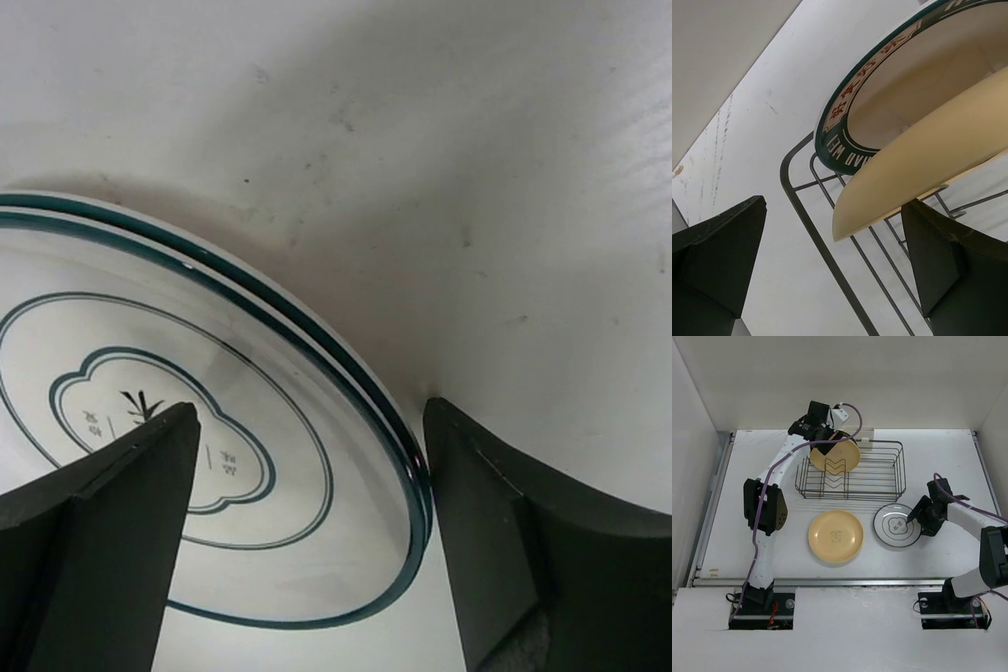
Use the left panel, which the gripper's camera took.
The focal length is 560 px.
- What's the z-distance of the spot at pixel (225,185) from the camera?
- Approximately 12.6 centimetres
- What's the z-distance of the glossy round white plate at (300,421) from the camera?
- Approximately 15.4 centimetres
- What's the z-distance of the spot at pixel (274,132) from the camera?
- Approximately 11.5 centimetres
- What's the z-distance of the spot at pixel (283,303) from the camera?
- Approximately 13.3 centimetres
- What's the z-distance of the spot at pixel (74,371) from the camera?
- Approximately 17.0 centimetres
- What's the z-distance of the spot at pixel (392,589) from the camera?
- Approximately 19.4 centimetres
